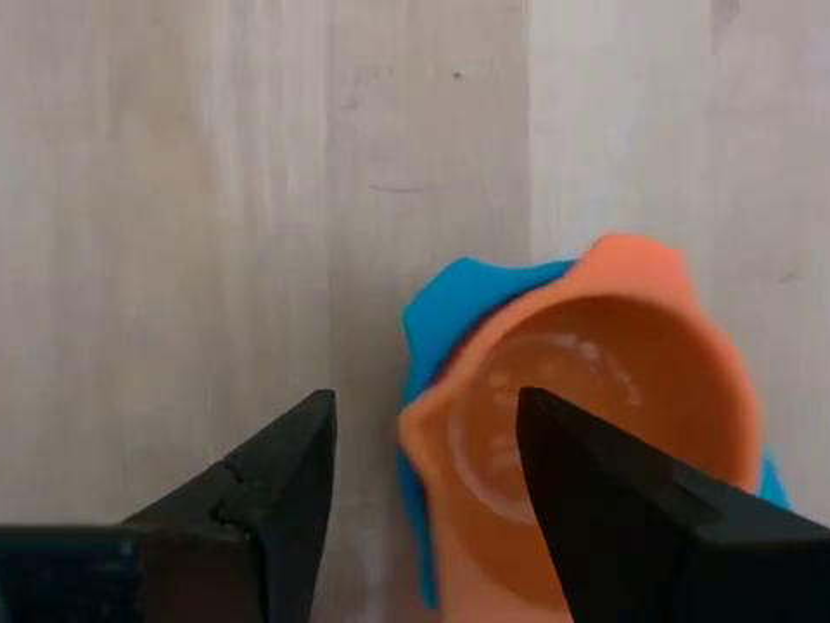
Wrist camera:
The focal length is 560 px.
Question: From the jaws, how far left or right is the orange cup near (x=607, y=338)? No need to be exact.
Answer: right: 0.04 m

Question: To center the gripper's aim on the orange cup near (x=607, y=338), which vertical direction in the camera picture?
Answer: up

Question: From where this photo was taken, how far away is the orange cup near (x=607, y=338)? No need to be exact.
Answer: 0.11 m

